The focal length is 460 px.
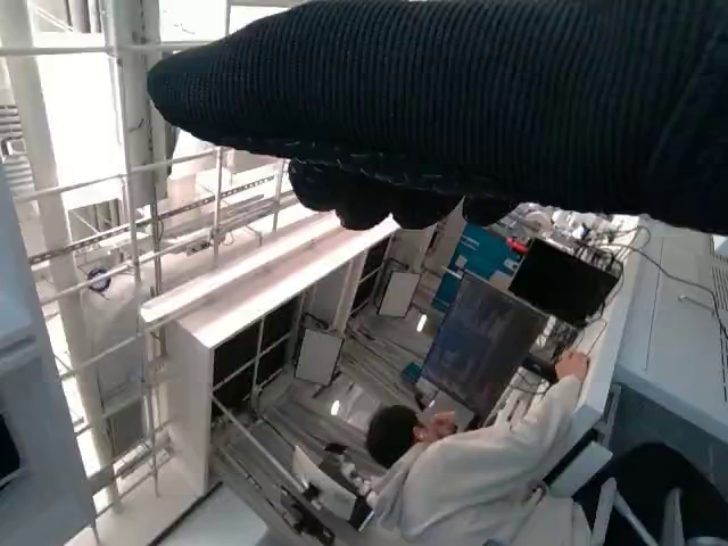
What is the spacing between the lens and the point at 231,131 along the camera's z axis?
0.08 m

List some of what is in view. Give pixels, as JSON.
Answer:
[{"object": "monitor", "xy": [484, 346]}]
